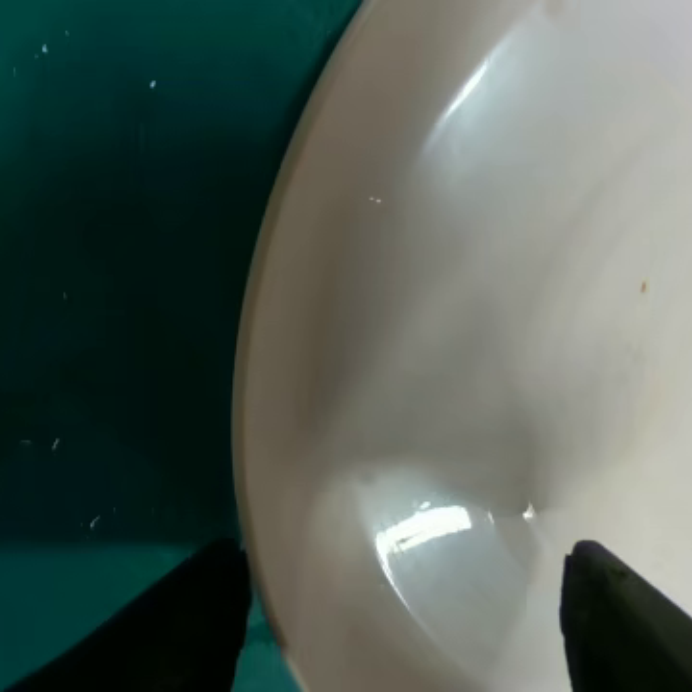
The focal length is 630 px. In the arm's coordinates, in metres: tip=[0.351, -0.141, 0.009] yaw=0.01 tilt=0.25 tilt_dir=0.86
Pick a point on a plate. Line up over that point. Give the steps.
Plate: pixel (627, 325)
Spot straight below the gripper: (390, 528)
Gap right in the image: about 0.039 m
Gap up in the image: about 0.035 m
Image right, in the arm's axes = (cos(yaw), sin(yaw)) = (cos(0.01), sin(0.01)) = (1.000, 0.010)
Image up, in the arm's axes = (-sin(yaw), cos(yaw)) = (-0.010, 1.000)
Move = gap right * image right + gap up * image up = 0.039 * (1.000, 0.010) + 0.035 * (-0.010, 1.000) = (0.039, 0.035) m
New position = tip + move = (0.351, -0.141) + (0.039, 0.035) = (0.390, -0.106) m
Distance to move = sqrt(0.039^2 + 0.035^2) = 0.052 m
Already lined up (within 0.02 m)? 0.052 >= 0.02, so no
